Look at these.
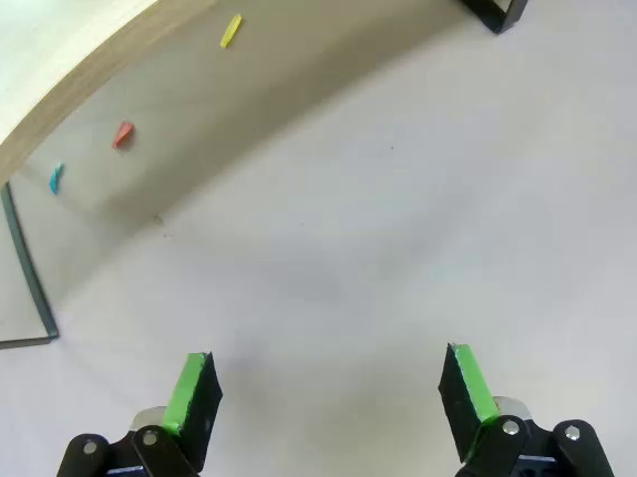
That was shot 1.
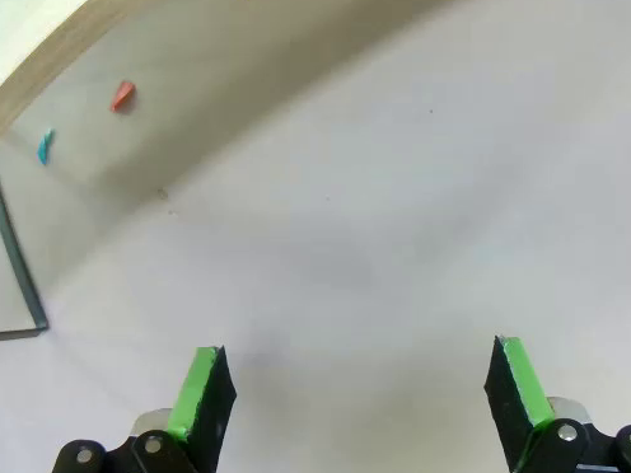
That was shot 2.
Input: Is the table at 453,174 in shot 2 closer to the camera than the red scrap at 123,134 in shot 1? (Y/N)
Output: Y
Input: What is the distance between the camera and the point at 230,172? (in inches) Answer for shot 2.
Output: about 10.3 inches
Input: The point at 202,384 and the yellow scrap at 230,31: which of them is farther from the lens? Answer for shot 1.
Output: the yellow scrap at 230,31
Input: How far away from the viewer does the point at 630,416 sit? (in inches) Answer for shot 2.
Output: about 8.0 inches
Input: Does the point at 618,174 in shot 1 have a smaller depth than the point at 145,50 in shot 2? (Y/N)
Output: Y
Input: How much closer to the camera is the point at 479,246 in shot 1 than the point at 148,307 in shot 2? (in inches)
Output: 1.4 inches
